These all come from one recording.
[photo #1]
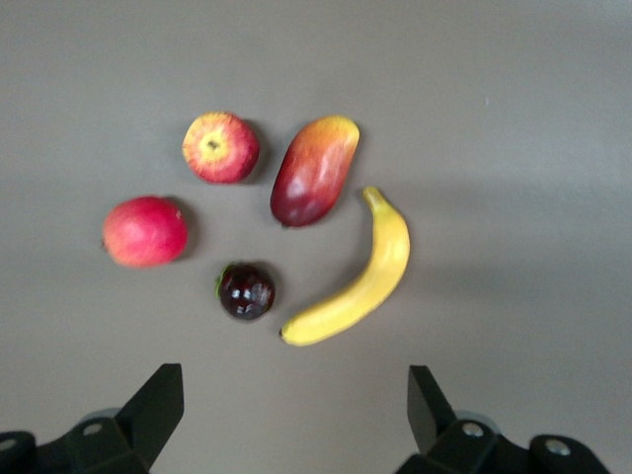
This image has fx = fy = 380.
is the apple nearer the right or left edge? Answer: Left.
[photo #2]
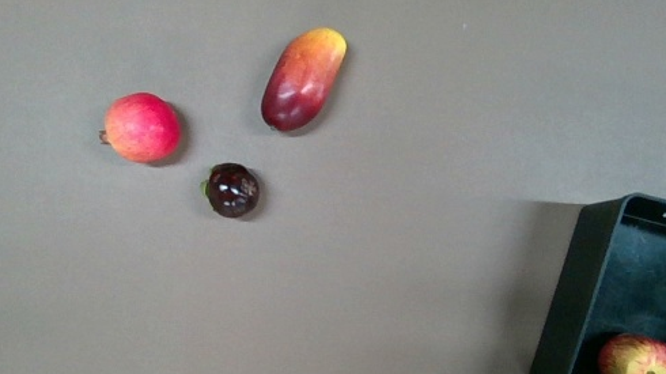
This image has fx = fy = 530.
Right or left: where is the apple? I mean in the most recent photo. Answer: Right.
